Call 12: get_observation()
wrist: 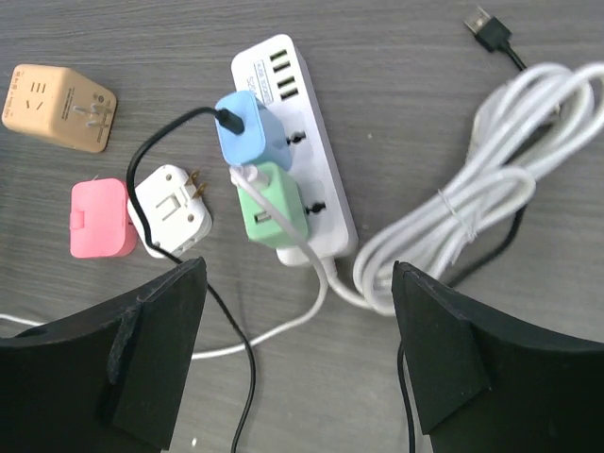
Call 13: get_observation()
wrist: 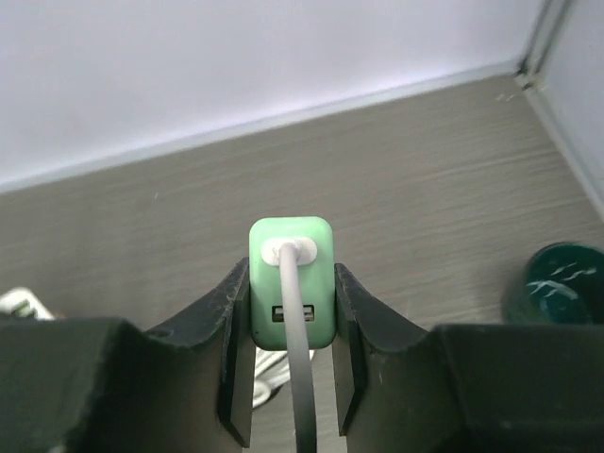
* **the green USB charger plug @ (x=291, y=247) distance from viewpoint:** 10.9 cm
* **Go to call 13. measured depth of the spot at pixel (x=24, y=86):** 48.6 cm
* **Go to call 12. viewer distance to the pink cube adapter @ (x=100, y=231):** 30.2 cm
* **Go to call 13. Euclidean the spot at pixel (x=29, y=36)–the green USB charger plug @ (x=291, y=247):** 50.9 cm
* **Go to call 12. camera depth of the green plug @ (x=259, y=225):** 19.4 cm
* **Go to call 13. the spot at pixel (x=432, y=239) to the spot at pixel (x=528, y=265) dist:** 11.1 cm
